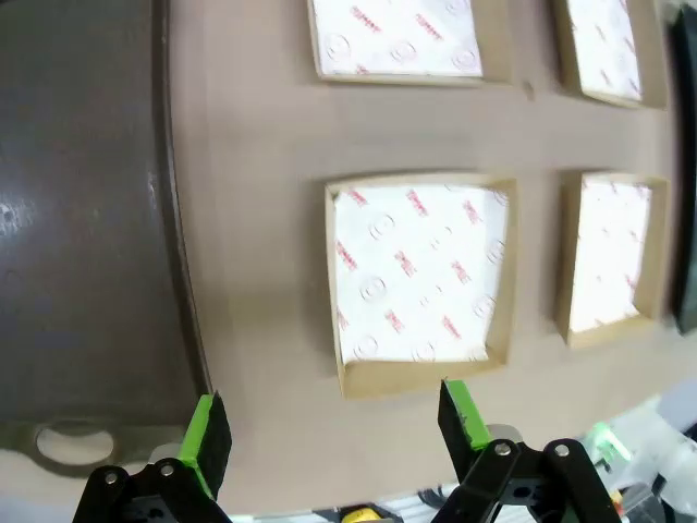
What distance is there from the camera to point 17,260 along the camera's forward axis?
21.7cm

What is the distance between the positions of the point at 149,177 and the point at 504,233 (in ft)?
0.813

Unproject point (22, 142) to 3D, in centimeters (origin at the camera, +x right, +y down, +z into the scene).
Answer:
(-22.0, -8.8, 19.8)

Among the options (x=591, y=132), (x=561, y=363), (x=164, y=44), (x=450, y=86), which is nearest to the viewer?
(x=164, y=44)

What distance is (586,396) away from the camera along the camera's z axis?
1.190ft

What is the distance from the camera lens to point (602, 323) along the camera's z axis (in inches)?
12.98

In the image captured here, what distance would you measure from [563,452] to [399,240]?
20.0 cm

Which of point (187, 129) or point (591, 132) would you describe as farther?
point (591, 132)

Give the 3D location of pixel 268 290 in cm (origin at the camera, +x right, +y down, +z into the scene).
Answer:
(-5.0, 1.4, 26.4)

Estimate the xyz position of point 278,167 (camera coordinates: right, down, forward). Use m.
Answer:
(-0.041, -0.065, 0.246)

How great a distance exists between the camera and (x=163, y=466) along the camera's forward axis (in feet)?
0.292

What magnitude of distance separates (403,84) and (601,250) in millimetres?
238

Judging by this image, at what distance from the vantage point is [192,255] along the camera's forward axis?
24.9 cm

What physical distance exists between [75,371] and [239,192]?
7.34 inches

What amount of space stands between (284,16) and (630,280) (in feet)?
1.286

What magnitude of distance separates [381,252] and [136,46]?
0.218 m

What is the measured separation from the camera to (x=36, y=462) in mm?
235

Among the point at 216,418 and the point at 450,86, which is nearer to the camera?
the point at 216,418

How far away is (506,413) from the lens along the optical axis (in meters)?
0.339

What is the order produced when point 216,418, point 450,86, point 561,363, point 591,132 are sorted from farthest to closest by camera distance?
1. point 561,363
2. point 591,132
3. point 450,86
4. point 216,418

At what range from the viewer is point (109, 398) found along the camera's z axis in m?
0.258

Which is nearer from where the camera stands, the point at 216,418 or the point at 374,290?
the point at 216,418

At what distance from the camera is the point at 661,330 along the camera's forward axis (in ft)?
1.221
